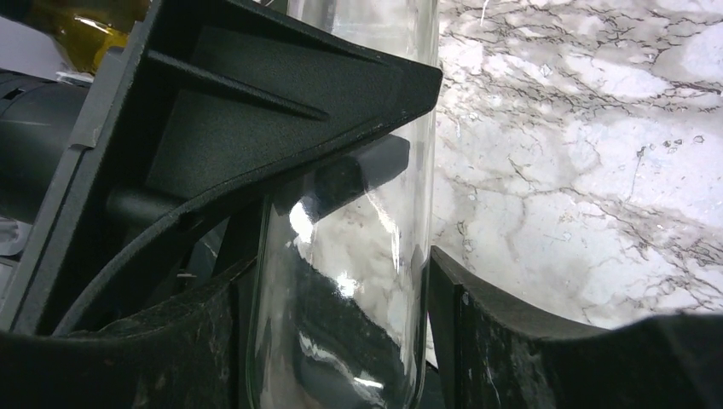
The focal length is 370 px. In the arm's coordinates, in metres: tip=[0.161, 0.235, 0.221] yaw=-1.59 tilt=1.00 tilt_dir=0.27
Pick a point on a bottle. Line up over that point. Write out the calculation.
Bottle: at (339, 314)
Where the gripper would land: (350, 253)
Offset right in the image ≈ 0.010 m (as if seen from straight overhead; perspective puts the point's pixel left of the landing spot)
Offset up in the image ≈ -0.017 m
Image right, in the arm's axes = (cos(yaw), sin(yaw)) = (cos(-1.59), sin(-1.59)) = (-0.019, -1.000)
Image up, in the arm's axes = (-sin(yaw), cos(yaw)) = (1.000, -0.019)
Move = offset right × image right + offset up × image up = 0.010 × (-0.019, -1.000) + (-0.017) × (1.000, -0.019) = (-0.017, -0.010) m
New position = tip + move = (0.161, 0.235) + (-0.017, -0.010) = (0.144, 0.225) m
Length of the move = √((-0.017)² + (-0.010)²) = 0.01972 m
Lined up to begin with (within 0.02 m)? 0.01972 < 0.02, so yes
